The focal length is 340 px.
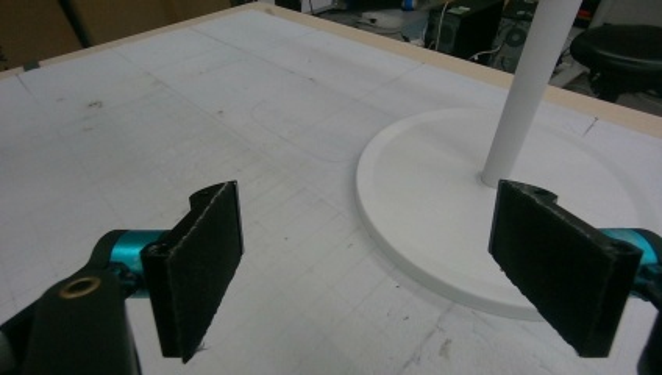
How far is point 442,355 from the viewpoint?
0.17 m

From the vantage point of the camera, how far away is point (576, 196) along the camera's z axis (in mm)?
236

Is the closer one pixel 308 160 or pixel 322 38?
pixel 308 160

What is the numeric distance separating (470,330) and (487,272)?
0.110 feet

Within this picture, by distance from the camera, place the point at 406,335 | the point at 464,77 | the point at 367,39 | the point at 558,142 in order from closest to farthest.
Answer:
1. the point at 406,335
2. the point at 558,142
3. the point at 464,77
4. the point at 367,39

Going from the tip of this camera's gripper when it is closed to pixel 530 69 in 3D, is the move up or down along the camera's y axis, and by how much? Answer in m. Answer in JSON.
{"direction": "up", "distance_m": 0.073}

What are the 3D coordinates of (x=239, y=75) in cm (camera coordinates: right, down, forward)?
(-11.5, -14.1, 42.8)

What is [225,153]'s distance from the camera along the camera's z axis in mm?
308

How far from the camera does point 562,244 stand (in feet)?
0.24

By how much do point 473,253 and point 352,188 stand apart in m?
0.10

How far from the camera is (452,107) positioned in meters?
0.35

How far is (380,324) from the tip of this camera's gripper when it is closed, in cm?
10.2

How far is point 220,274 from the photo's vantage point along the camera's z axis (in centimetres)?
8.7

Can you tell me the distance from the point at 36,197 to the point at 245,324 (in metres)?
0.22

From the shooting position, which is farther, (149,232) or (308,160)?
(308,160)

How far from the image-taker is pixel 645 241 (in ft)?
0.23

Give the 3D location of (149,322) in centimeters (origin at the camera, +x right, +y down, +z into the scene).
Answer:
(-10.3, 7.7, 19.2)

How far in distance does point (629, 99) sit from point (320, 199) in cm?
141.4

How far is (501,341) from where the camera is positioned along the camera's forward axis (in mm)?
176

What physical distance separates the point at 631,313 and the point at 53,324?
248 millimetres

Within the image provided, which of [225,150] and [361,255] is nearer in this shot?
[361,255]

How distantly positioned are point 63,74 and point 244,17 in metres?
0.30

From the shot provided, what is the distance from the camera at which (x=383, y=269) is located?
211 millimetres

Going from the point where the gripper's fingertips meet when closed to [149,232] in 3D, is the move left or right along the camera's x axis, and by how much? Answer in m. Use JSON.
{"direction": "left", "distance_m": 0.050}

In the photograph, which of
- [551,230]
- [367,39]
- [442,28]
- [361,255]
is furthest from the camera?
[442,28]

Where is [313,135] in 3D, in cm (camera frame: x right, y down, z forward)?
(-1.7, -4.9, 32.4)

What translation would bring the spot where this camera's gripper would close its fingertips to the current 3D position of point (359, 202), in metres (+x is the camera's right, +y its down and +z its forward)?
(0.012, 0.004, 0.130)
